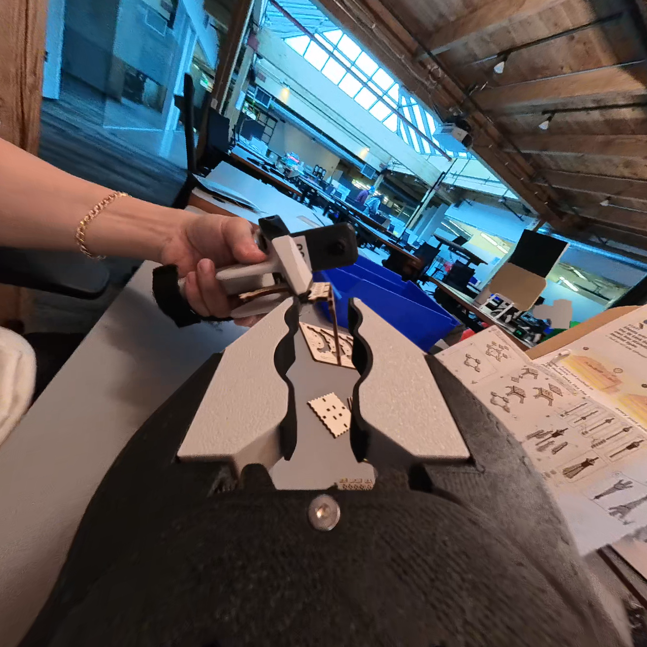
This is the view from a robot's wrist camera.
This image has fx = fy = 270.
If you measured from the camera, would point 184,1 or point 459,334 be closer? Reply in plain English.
Point 459,334 is closer.

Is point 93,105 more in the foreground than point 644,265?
Yes

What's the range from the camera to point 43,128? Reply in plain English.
Maybe 2.80 m.

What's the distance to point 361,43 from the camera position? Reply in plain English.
The depth is 4.08 m.

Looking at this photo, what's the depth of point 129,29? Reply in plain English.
Roughly 3.86 m from the viewpoint.

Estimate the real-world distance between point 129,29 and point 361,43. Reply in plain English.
Straight line: 3.34 m.

